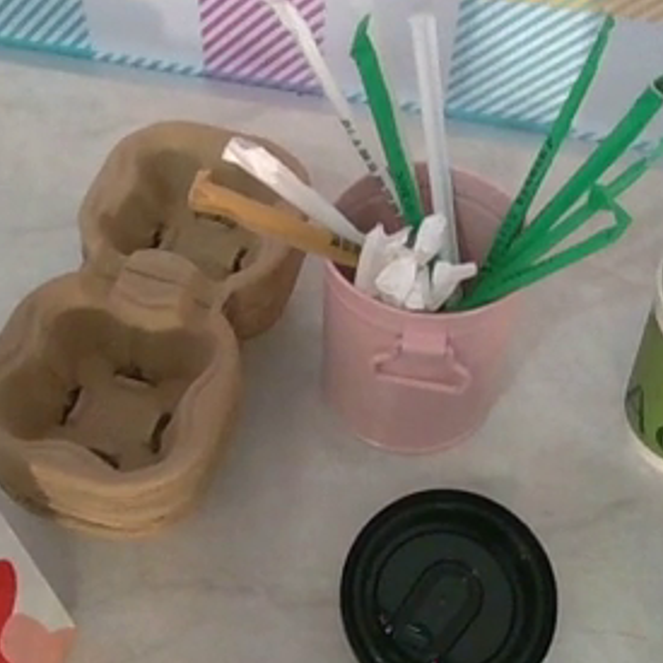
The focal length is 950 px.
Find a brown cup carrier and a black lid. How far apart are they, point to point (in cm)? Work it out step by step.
Brown cup carrier: at (107, 389), depth ≈ 45.0 cm
Black lid: at (449, 608), depth ≈ 40.8 cm
Offset across the image ≈ 18.2 cm
Depth offset = 45.0 - 40.8 = 4.2 cm
Total distance = √(offset across the image² + depth offset²) = √(18.2² + 4.2²) = 18.7 cm
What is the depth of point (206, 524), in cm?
46.1
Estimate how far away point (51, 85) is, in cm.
66.1
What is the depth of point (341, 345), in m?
0.45
